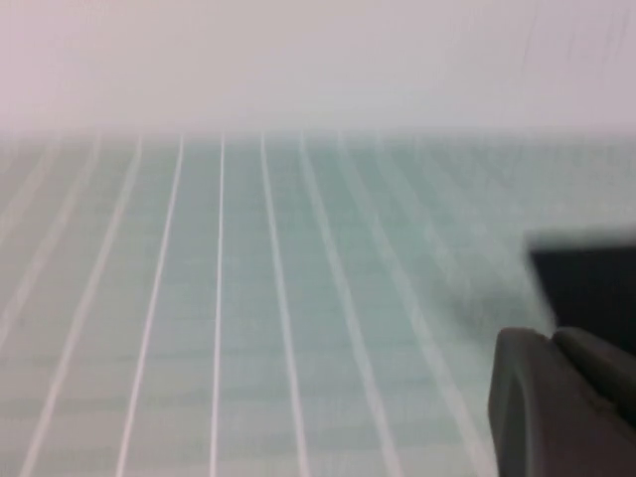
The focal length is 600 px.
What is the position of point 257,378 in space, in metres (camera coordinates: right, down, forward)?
(-0.037, 0.082, 0.395)

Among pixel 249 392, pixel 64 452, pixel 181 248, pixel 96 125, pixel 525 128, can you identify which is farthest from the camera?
pixel 525 128

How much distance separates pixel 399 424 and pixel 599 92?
58.9 cm

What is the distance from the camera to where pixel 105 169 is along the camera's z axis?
27.51 inches

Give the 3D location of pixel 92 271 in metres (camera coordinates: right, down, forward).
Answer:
(-0.184, 0.016, 0.504)

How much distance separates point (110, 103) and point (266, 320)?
1.215ft

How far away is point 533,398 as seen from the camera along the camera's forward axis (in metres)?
0.083

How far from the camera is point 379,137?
757 mm

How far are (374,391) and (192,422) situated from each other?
0.377 feet

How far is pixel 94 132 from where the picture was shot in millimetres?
695

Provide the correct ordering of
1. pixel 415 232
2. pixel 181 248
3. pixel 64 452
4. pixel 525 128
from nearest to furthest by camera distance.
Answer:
1. pixel 64 452
2. pixel 181 248
3. pixel 415 232
4. pixel 525 128

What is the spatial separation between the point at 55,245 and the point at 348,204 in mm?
290

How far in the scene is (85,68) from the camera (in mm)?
655

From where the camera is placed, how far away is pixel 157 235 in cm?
56.6

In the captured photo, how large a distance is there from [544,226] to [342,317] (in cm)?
27.5

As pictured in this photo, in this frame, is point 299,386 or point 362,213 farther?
point 362,213

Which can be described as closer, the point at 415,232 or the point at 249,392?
the point at 249,392

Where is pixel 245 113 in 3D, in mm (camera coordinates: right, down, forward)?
(-81, -164, 714)

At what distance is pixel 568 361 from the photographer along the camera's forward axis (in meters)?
0.095

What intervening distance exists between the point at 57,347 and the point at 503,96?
58.8 cm

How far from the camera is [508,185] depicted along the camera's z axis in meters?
0.707

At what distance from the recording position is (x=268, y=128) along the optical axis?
2.389 feet

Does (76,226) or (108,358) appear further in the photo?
(76,226)
